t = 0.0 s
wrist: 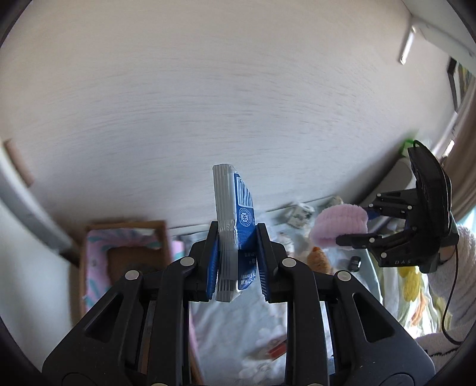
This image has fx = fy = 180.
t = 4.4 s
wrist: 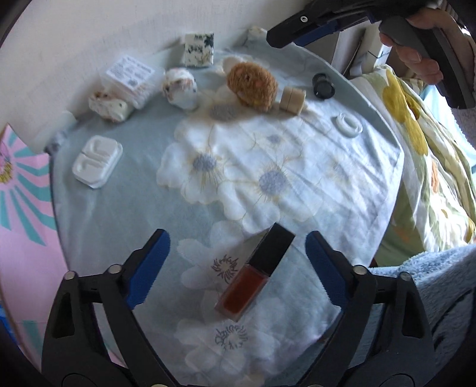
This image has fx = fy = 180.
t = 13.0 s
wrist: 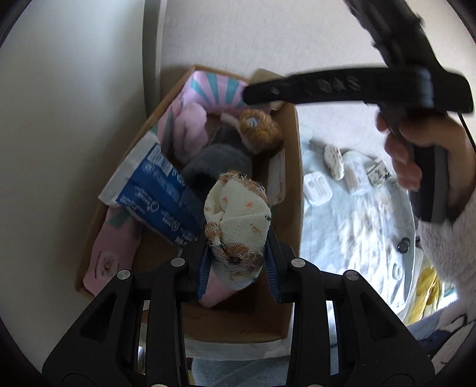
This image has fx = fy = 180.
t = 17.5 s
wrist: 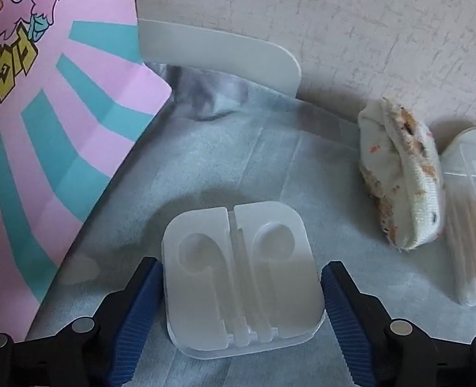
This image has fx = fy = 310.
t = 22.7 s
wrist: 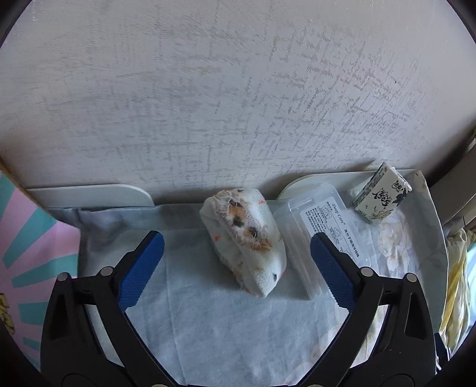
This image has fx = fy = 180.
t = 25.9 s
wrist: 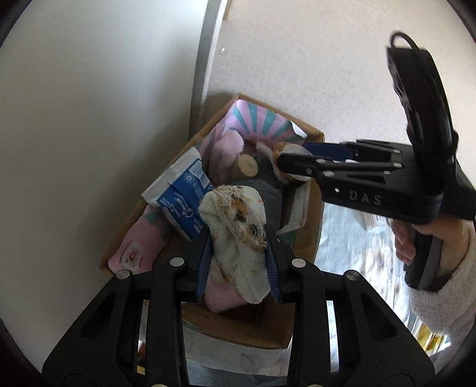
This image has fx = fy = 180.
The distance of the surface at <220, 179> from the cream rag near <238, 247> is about 19 cm.
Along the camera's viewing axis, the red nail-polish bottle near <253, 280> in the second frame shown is 13 cm out.
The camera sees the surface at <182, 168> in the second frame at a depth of 19 cm.
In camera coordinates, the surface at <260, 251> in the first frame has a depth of 9 cm.
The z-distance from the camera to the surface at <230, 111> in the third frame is 32 cm.
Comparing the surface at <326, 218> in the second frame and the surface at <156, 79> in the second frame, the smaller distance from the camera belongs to the surface at <326, 218> in the second frame.
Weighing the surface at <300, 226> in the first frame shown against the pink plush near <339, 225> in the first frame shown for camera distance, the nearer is the pink plush near <339, 225> in the first frame shown.
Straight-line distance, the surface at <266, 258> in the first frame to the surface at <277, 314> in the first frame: 38 cm.
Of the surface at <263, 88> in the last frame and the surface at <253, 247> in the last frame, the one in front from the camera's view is the surface at <253, 247> in the last frame.
